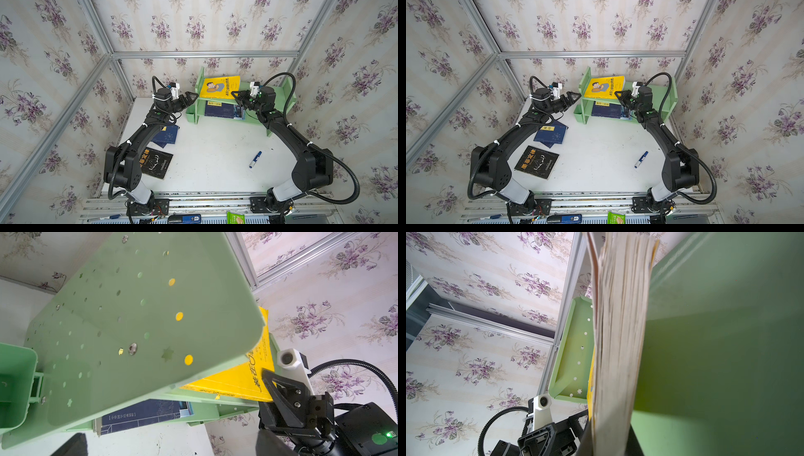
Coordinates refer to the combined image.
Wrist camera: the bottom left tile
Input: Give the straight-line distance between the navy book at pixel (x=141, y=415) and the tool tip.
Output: 21.0 cm.
